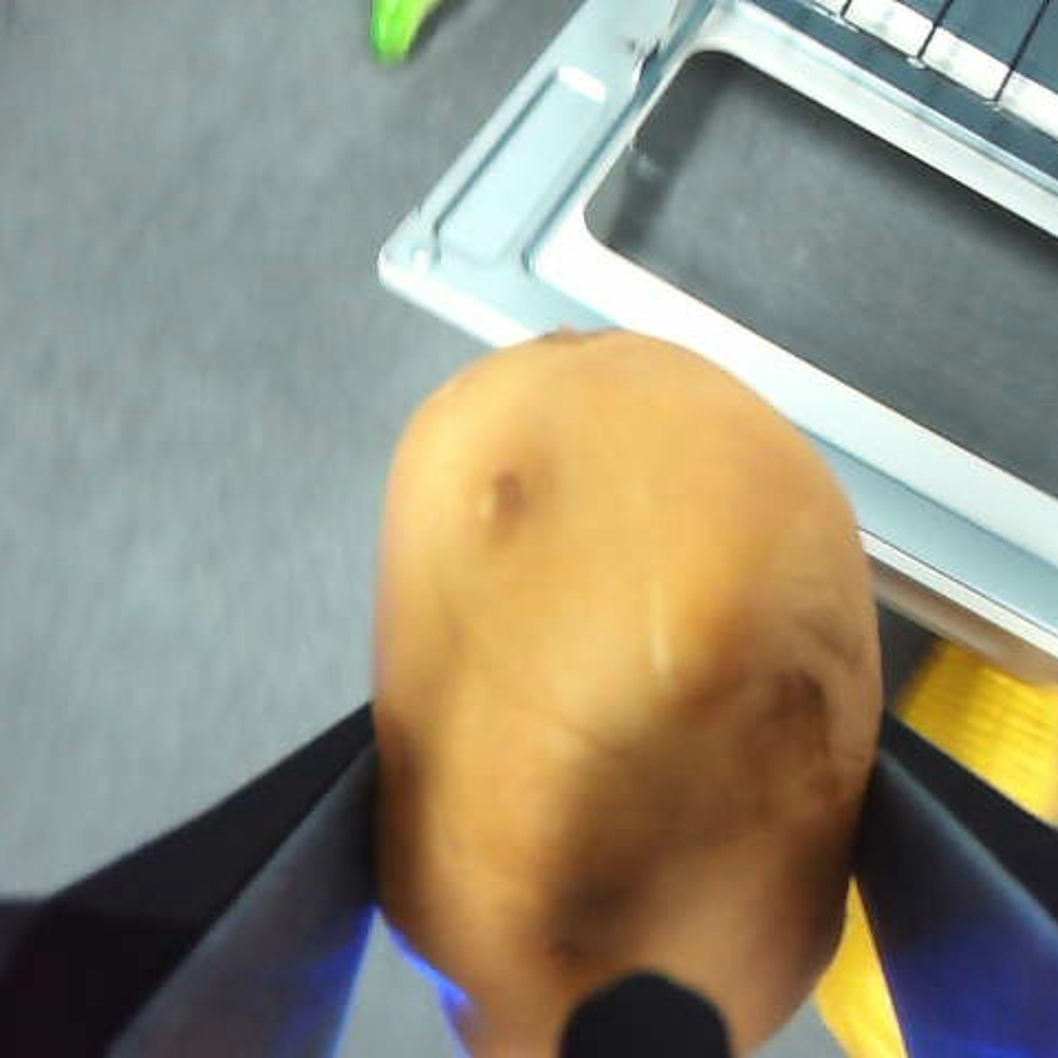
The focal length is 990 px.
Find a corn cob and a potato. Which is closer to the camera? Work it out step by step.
Corn cob: at (977, 741), depth ≈ 26.9 cm
Potato: at (629, 684), depth ≈ 8.5 cm
Comparison: 8.5 < 26.9
Closer: potato
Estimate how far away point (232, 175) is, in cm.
31.2
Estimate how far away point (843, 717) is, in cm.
10.1
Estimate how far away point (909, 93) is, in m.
0.316
